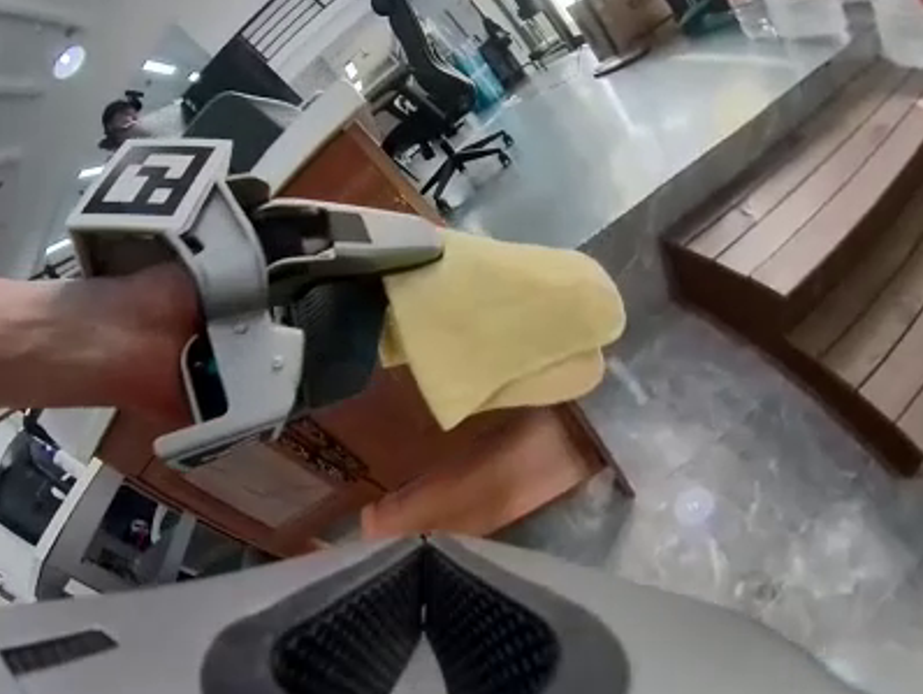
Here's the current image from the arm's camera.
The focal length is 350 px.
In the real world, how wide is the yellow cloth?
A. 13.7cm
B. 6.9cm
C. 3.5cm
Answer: A. 13.7cm
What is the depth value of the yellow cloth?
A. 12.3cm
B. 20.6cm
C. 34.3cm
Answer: B. 20.6cm
